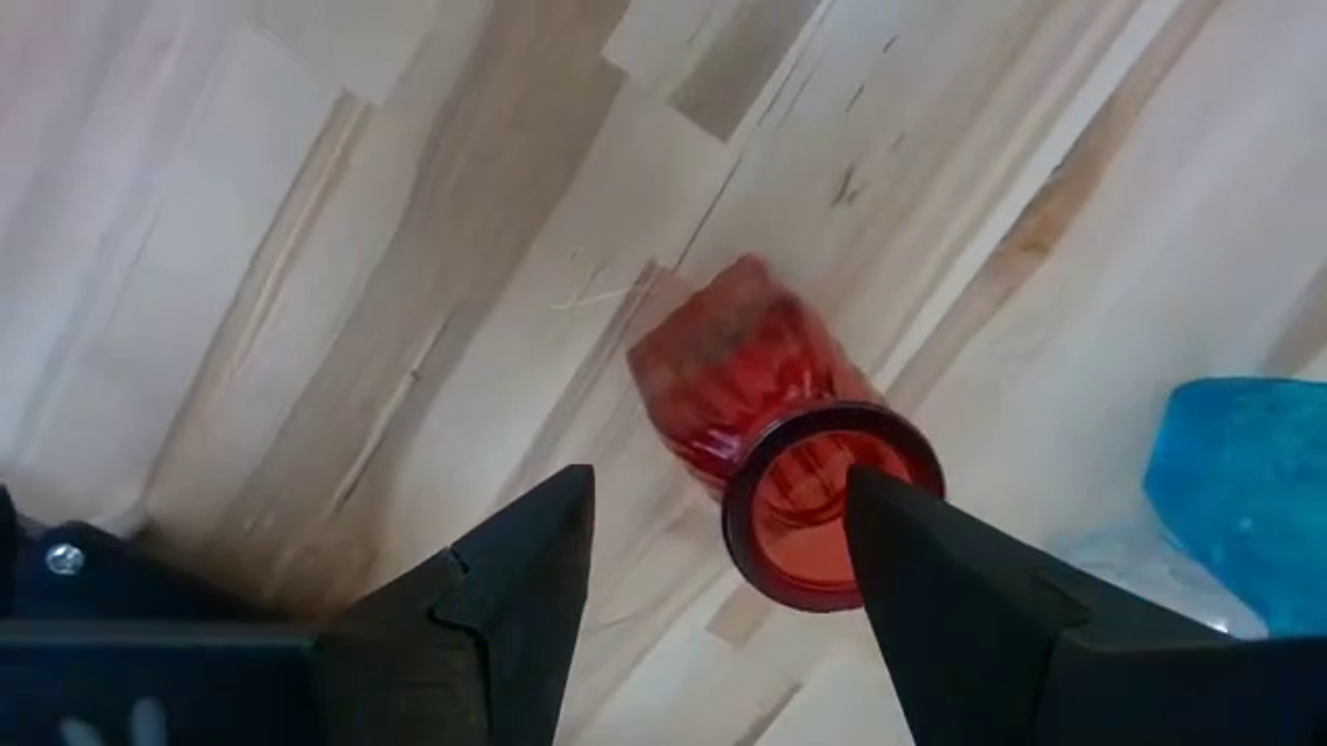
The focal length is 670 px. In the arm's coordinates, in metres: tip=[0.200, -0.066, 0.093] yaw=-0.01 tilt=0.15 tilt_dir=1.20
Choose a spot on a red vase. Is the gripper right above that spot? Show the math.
Red vase: at (757, 423)
Where the gripper would land: (725, 483)
Offset right in the image ≈ 0.008 m
Offset up in the image ≈ 0.007 m
Image right, in the arm's axes = (cos(yaw), sin(yaw)) = (cos(-0.01), sin(-0.01)) = (1.000, -0.010)
Image up, in the arm's axes = (-sin(yaw), cos(yaw)) = (0.010, 1.000)
Move = offset right × image right + offset up × image up = 0.008 × (1.000, -0.010) + 0.007 × (0.010, 1.000) = (0.008, 0.007) m
Target = tip + move = (0.200, -0.066) + (0.008, 0.007) = (0.208, -0.059) m
Length of the move = √(0.008² + 0.007²) = 0.011 m
Lined up (within 0.02 m)? 0.011 < 0.02, so yes
